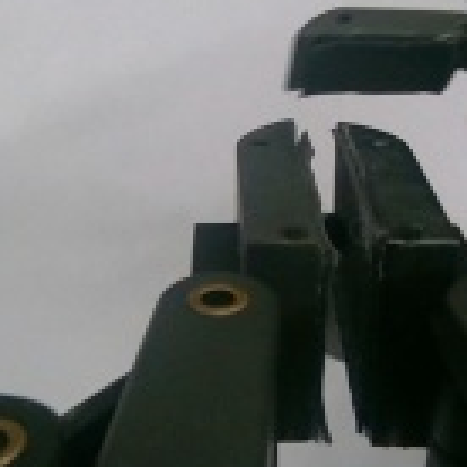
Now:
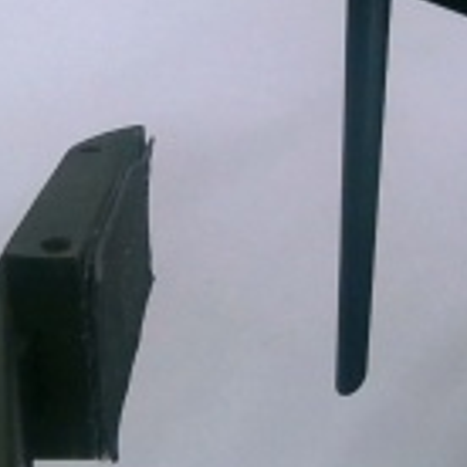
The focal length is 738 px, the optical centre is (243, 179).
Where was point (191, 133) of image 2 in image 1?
[184, 19]
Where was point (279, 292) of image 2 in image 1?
hidden
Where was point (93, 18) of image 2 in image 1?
out of view
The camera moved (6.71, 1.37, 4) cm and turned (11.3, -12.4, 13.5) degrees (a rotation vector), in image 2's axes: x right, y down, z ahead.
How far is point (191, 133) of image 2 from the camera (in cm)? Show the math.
In image 1: (184, 19)
Lens distortion: small
Corrected for the turn = (184, 19) rotated by (-11.3, 12.4, -13.5) degrees = (325, 165)
Parallax in x = 325 - 191 = 134 px
Pixels from centre = 325 - 243 = 82 px
Depth = (focal length · move right - pixels from centre · move ahead) / parallax = (738 · 6.71 - 82 · 4) / 134 = (4951.98 - 328) / 134 = 4623.98 / 134 = 34.5 cm
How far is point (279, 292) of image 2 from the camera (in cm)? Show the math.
In image 1: hidden, so can't triangulate
Depth by eye ≈ 27.4 cm
